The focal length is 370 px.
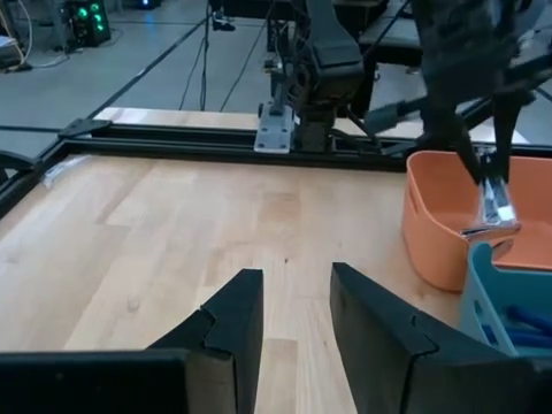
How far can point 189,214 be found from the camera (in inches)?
17.24

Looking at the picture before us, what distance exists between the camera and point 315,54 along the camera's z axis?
1.461ft

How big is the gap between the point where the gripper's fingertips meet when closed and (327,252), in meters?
0.289

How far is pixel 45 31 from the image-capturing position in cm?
403.7

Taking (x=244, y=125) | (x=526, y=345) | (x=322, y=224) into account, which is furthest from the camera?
(x=244, y=125)

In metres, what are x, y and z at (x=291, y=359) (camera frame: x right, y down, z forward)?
(0.012, 0.120, 0.293)

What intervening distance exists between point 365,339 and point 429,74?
10.92 inches

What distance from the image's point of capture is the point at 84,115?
2720 millimetres

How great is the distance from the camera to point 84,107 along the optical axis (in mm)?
2839

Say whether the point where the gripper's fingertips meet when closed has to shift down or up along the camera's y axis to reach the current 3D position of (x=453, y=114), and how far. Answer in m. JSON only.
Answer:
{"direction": "up", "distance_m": 0.100}

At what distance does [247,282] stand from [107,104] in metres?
3.242

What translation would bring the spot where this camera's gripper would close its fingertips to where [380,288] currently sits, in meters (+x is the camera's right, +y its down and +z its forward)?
(0.019, -0.001, -0.022)

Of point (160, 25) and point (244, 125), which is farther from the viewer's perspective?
point (160, 25)

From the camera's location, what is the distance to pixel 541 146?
0.568 meters

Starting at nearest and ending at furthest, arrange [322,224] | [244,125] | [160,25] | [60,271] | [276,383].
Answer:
[276,383] < [60,271] < [322,224] < [244,125] < [160,25]

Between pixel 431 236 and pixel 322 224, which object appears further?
pixel 322 224

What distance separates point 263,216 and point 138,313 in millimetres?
179

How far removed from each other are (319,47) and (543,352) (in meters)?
0.375

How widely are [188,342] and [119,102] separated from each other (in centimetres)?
324.4

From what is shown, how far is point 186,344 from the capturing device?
6.0cm

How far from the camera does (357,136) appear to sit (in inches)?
22.34

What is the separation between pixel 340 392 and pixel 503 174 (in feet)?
0.762

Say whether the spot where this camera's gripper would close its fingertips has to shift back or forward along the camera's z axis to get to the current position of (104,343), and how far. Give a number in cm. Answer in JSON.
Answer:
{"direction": "forward", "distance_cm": 18.7}

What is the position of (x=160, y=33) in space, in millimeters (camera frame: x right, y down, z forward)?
(-1497, -2235, 4743)

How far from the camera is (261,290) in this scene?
89 millimetres

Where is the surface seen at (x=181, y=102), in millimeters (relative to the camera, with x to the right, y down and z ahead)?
(-759, -829, 2941)

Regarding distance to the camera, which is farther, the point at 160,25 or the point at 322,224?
the point at 160,25
